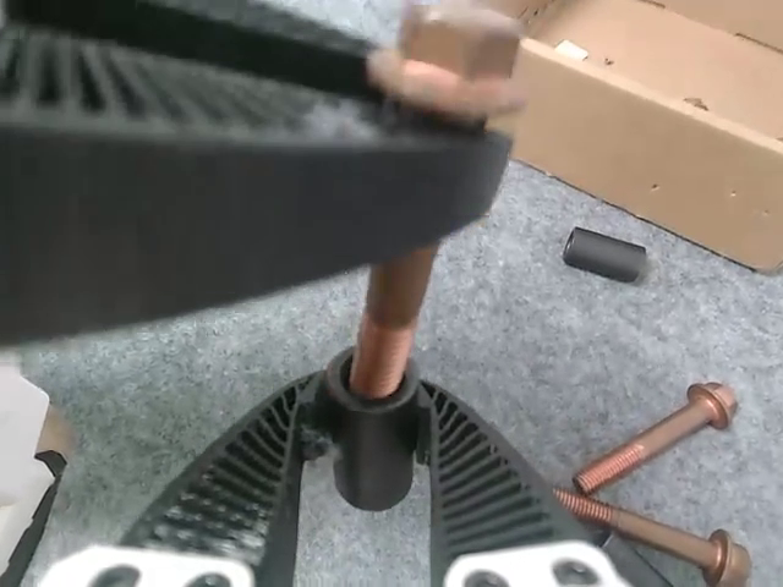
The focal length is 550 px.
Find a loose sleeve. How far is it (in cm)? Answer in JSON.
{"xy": [602, 256], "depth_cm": 25.7}
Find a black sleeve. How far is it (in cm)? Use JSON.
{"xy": [370, 459], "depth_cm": 11.7}
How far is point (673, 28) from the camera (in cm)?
36.3
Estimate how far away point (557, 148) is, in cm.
28.2
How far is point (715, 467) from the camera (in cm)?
22.5
